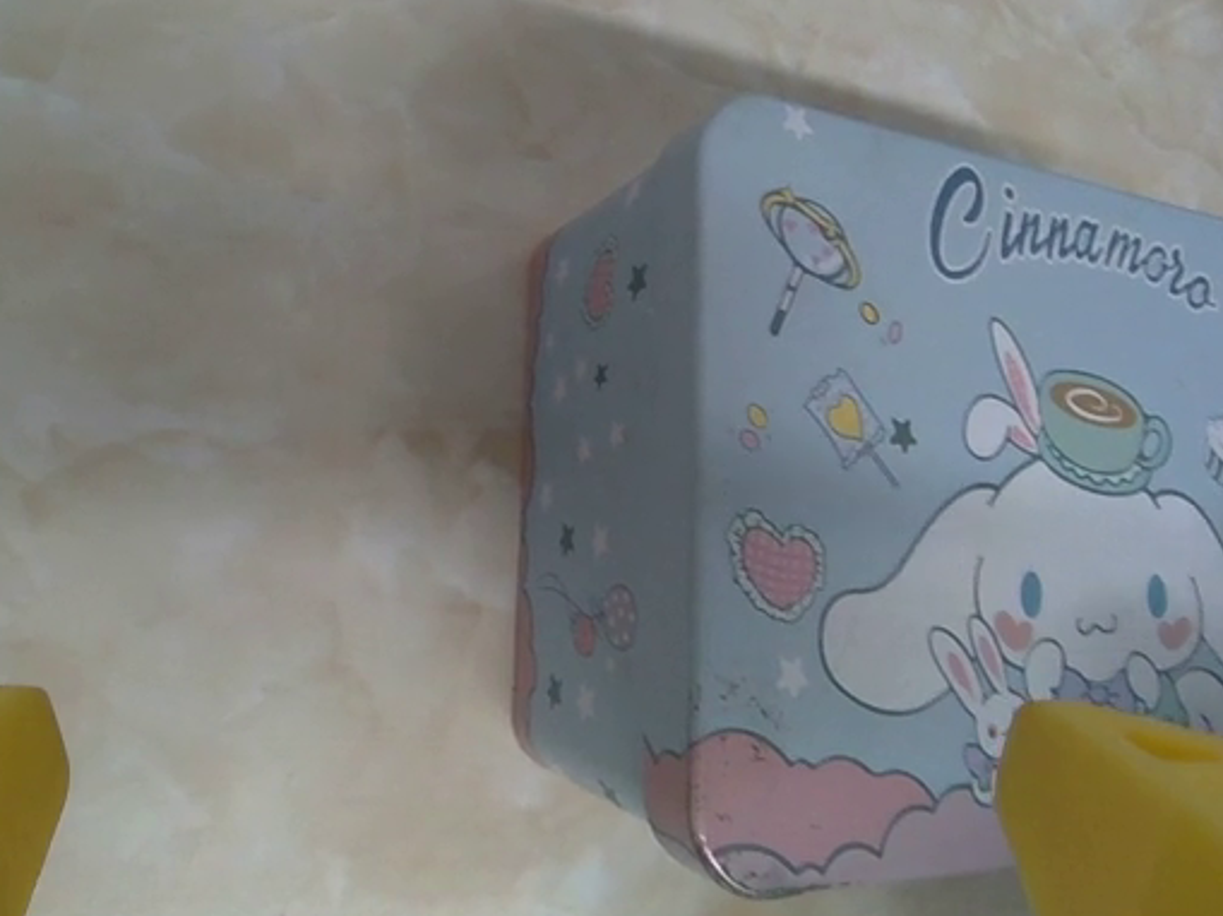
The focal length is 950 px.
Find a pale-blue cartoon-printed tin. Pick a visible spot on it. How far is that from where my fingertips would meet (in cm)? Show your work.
Where the fingertips would meet: pixel (533, 742), depth ≈ 9.4 cm
Pale-blue cartoon-printed tin: pixel (916, 438), depth ≈ 16.4 cm
Forward = object depth − fingertip depth = 16.4 − 9.4 = 7.0 cm
Right of the fingertips ≈ 6.7 cm
Down from the fingertips ≈ -2.7 cm
Total distance = √(forward² + right² + down²) = √(7.0² + 6.7² + (-2.7)²) = 10.1 cm
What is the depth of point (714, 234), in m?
0.153
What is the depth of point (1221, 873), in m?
0.066
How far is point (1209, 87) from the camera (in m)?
0.342
